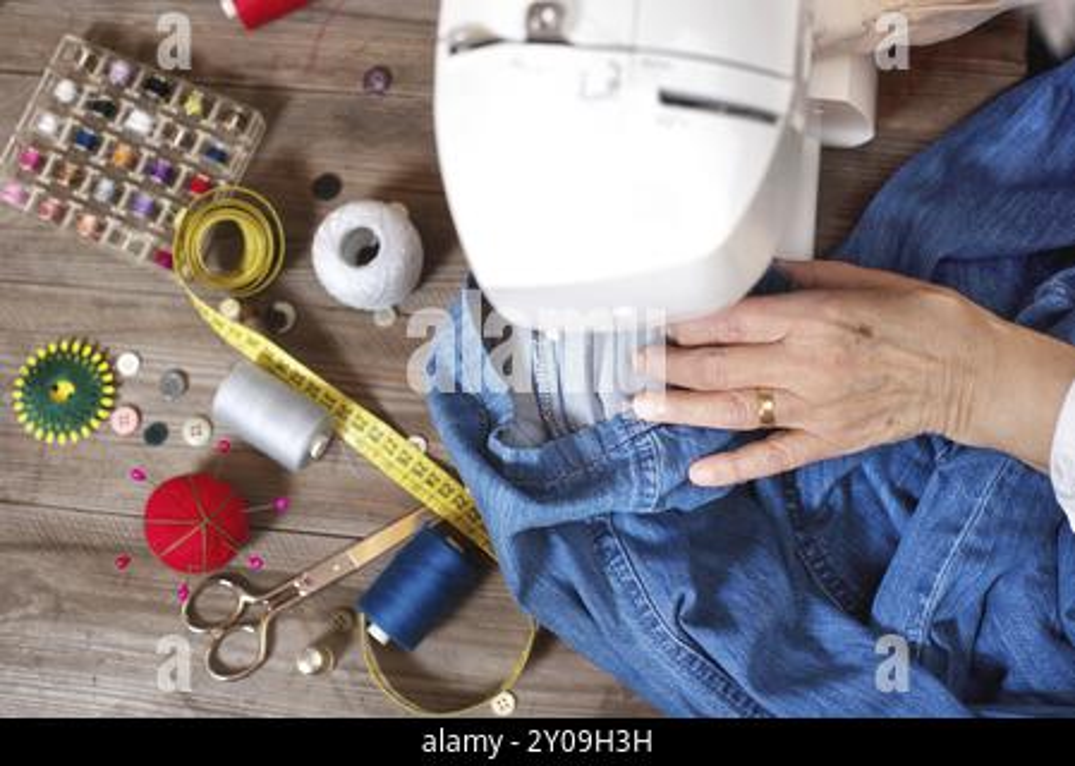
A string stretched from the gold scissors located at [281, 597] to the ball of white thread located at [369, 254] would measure 19 cm.
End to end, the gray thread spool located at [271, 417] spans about 7 cm.
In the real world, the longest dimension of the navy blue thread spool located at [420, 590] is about 7 cm.
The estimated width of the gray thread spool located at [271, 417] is 4 cm.
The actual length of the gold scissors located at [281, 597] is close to 14 cm.
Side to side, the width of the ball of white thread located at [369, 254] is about 6 cm.
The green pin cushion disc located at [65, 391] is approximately 6 cm in width.
